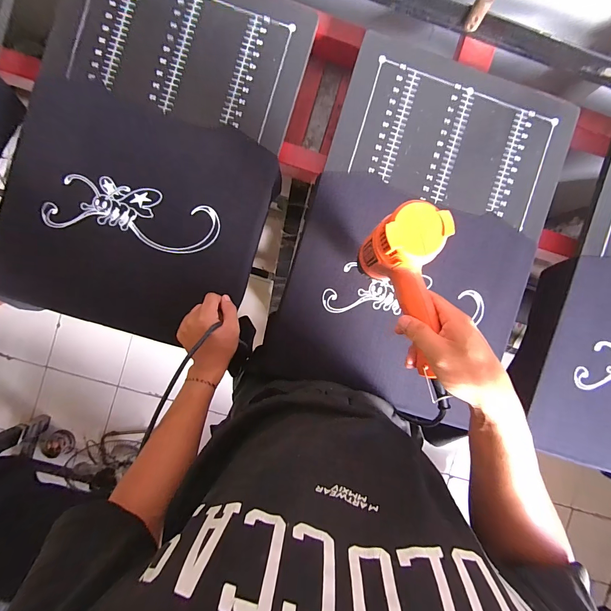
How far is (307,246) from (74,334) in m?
1.424

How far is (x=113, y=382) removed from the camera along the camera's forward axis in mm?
1505

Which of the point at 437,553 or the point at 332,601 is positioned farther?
the point at 437,553

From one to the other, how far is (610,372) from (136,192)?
2.937ft

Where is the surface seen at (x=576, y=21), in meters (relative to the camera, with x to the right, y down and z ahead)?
(0.521, -0.546, 0.630)

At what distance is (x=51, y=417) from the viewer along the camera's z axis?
149.8 centimetres

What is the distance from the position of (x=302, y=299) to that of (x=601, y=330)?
0.551m

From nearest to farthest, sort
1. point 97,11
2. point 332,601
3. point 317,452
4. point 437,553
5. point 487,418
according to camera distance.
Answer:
1. point 332,601
2. point 437,553
3. point 487,418
4. point 317,452
5. point 97,11

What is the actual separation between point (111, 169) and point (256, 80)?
28.1 centimetres

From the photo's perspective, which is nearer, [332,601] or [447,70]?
[332,601]

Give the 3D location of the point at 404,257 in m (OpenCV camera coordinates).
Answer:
(0.099, -0.048, 0.325)

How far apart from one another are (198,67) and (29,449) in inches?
66.44

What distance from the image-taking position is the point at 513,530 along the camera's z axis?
0.327 m

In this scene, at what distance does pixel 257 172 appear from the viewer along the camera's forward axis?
1.790 feet

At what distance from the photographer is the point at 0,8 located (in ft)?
1.812

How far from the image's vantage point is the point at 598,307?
57.9 centimetres

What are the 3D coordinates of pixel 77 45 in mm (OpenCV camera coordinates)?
(-369, -421, 542)

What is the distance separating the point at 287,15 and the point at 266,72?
0.098 meters

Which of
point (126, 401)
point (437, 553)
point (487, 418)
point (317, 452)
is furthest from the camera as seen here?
point (126, 401)

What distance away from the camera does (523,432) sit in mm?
315

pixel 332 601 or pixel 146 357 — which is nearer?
pixel 332 601

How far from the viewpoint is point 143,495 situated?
0.393 metres

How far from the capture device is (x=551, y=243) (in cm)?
65.7
